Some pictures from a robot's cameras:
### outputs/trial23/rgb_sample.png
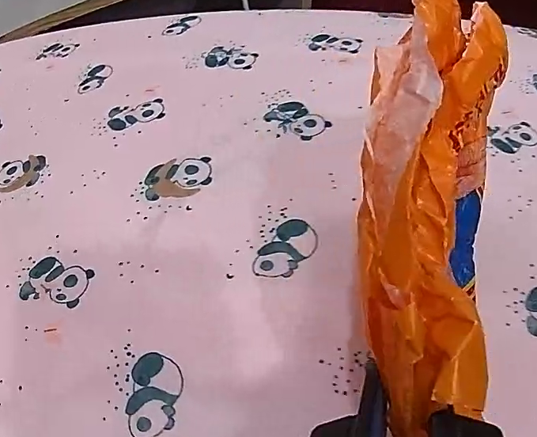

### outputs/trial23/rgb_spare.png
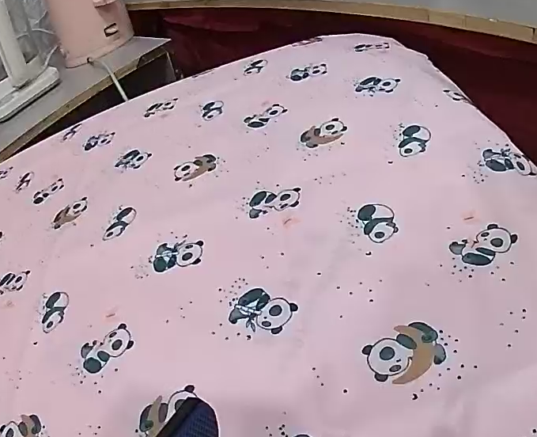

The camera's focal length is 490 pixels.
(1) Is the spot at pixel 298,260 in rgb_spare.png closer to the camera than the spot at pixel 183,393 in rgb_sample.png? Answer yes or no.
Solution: No.
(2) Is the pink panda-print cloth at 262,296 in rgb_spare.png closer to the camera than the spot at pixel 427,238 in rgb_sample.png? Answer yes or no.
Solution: No.
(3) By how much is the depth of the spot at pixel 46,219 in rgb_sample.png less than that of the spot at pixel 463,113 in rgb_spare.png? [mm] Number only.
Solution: 96
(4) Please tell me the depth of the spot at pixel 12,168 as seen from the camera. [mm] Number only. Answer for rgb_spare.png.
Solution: 511
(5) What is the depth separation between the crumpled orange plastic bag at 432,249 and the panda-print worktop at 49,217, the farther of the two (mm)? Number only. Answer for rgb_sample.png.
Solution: 130
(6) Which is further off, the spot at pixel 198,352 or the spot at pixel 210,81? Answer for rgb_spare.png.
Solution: spot at pixel 210,81
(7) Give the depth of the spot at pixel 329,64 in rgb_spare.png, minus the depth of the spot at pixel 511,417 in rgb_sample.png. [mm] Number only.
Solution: 297
